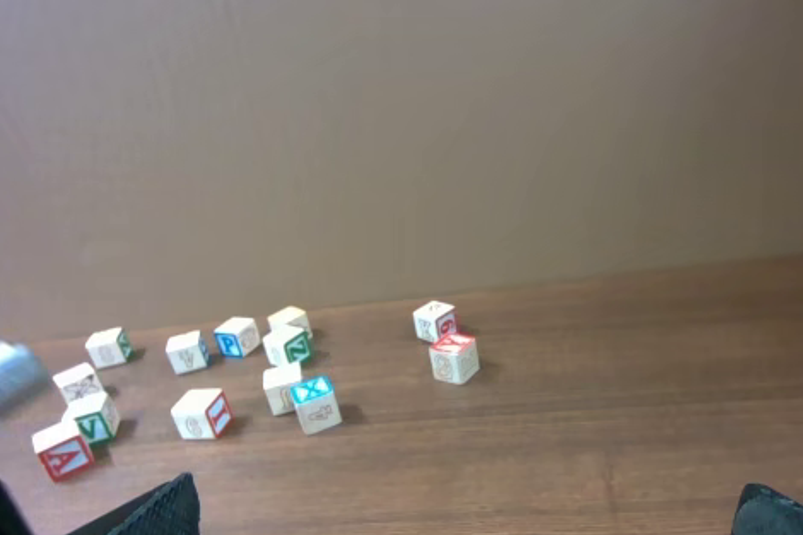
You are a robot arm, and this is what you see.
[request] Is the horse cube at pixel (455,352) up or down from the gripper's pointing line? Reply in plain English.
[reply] To aim directly at the horse cube at pixel (455,352), the end effector must shift, in its own frame, down.
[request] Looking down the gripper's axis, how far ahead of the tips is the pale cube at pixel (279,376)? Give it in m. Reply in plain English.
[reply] The axial distance from the jaws to the pale cube at pixel (279,376) is 0.322 metres.
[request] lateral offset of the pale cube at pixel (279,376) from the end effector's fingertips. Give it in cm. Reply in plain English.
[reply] The lateral move that lines the hand up with the pale cube at pixel (279,376) is 15.8 centimetres to the left.
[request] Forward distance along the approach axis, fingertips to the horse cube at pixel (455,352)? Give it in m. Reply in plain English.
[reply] Along the gripper's pointing direction, the horse cube at pixel (455,352) lies ahead of the fingertips by 0.329 metres.
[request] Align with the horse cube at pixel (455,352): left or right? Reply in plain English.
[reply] Measured against the claw, the horse cube at pixel (455,352) lies left.
